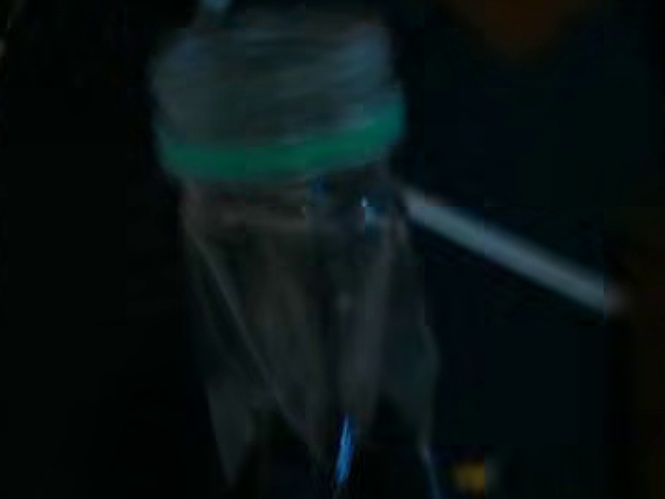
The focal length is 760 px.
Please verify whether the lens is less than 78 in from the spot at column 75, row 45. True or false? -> True.
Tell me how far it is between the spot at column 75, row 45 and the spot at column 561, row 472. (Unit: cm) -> 73.6 cm.
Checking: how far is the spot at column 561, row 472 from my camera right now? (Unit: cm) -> 90.6 cm.
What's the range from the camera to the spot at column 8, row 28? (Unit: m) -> 0.788 m.
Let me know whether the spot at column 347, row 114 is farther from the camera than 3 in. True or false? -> True.
